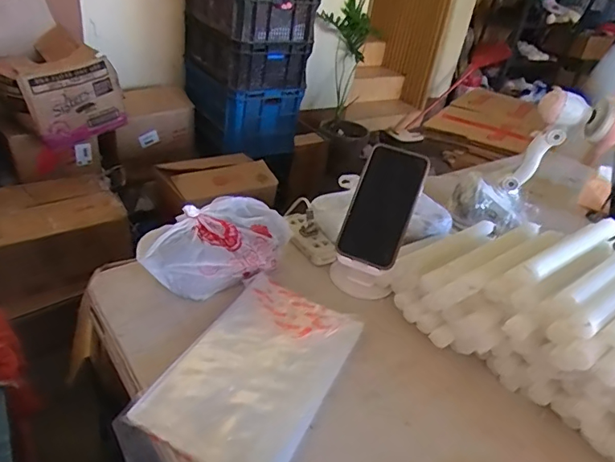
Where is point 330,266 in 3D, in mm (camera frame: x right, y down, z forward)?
(33, 54, 714)

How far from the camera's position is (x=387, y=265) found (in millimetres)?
627

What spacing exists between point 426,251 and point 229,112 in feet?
5.147

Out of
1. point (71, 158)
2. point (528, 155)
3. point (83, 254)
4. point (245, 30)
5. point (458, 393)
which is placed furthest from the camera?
point (245, 30)

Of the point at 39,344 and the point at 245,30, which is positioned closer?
the point at 39,344

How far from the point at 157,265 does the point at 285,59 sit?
64.73 inches

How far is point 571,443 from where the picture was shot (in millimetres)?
512

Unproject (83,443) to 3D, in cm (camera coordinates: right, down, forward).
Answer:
(-51.5, 48.5, 106.7)

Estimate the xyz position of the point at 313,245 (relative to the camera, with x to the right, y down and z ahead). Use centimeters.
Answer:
(0.8, 2.2, 73.7)

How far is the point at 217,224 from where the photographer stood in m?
0.638

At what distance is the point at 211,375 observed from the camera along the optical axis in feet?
1.669

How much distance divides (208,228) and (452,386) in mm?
363

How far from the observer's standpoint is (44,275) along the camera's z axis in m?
1.263

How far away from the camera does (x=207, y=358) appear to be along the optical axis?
1.724 ft

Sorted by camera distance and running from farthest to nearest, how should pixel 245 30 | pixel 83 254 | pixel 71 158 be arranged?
pixel 245 30 → pixel 71 158 → pixel 83 254

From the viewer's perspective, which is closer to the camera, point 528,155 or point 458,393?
point 458,393

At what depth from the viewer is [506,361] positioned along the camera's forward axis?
0.555m

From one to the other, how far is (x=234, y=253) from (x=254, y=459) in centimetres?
26.0

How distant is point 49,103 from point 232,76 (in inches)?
31.01

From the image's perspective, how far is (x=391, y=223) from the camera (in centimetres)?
63.2

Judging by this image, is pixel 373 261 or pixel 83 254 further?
pixel 83 254

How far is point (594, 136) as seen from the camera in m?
0.788

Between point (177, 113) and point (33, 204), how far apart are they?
859mm
